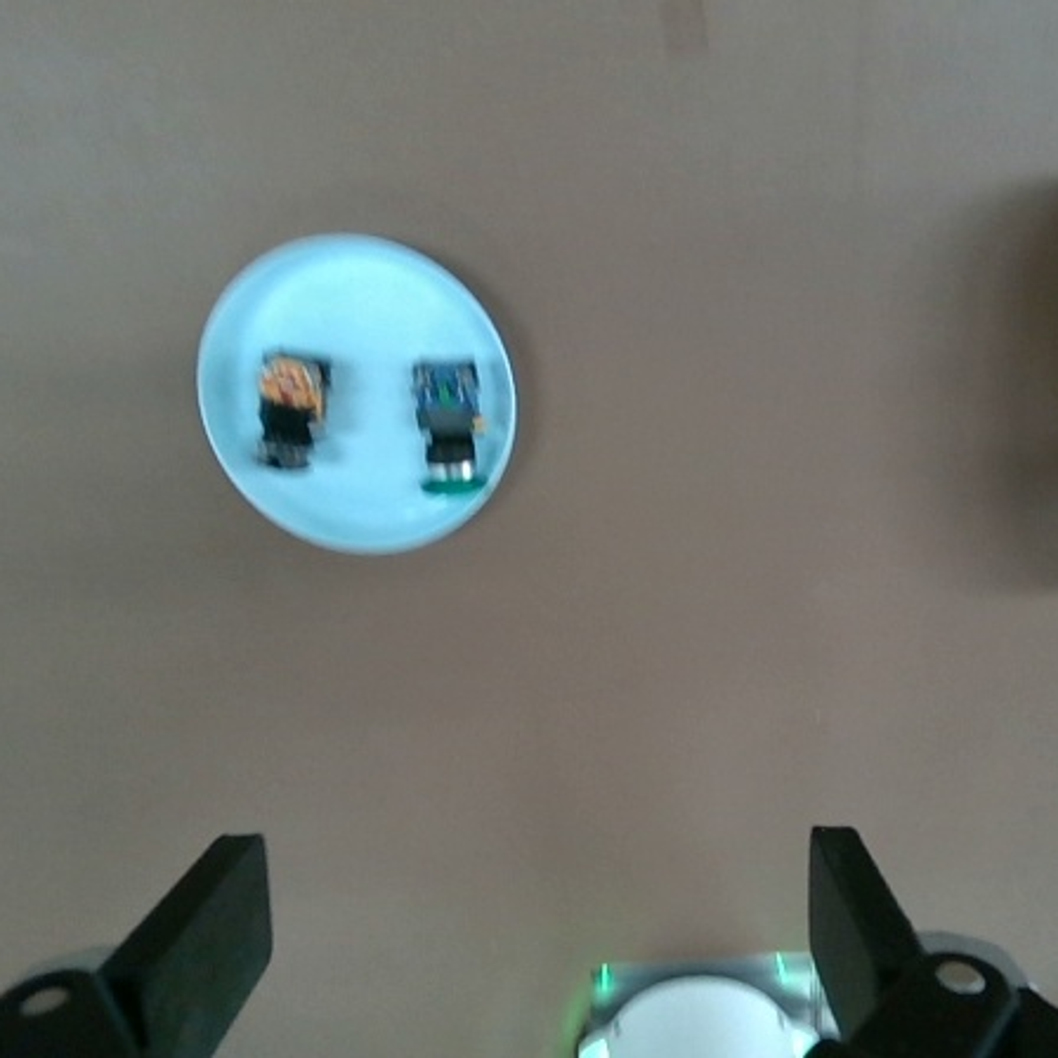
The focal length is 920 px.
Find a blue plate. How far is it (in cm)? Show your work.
Pixel: (367, 303)
Endpoints: (239, 275), (474, 511)
Size in pixels = √((474 − 239)² + (511 − 275)²) = 333 px
Physical size ≈ 18.8 cm
Depth = focal length × physical size / size in pixels = 920 × 18.8 / 333 = 51.9 cm
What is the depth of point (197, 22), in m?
0.481
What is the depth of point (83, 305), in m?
0.531
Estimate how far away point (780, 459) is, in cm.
55.8
